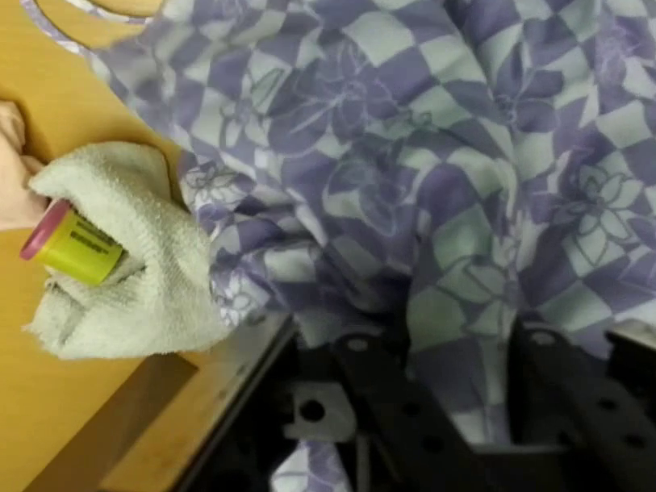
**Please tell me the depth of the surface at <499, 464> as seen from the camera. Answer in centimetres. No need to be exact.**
~9 cm

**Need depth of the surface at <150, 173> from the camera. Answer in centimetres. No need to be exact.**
~44 cm

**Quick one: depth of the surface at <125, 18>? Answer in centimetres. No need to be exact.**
~40 cm

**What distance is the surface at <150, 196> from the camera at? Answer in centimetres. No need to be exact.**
~41 cm

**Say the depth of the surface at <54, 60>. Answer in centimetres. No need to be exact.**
~42 cm

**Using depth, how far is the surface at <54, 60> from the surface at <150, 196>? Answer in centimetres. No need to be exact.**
~12 cm

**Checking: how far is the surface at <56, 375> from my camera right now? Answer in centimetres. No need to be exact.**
~55 cm

